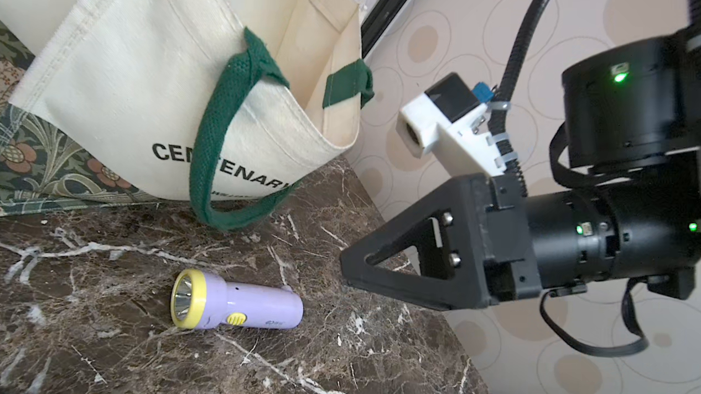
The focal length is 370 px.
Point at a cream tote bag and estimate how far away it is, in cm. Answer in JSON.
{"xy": [155, 69], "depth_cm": 21.7}
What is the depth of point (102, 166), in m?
0.274
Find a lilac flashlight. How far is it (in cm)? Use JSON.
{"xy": [210, 301], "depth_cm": 29.4}
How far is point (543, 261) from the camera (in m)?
0.213
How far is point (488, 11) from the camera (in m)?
0.593
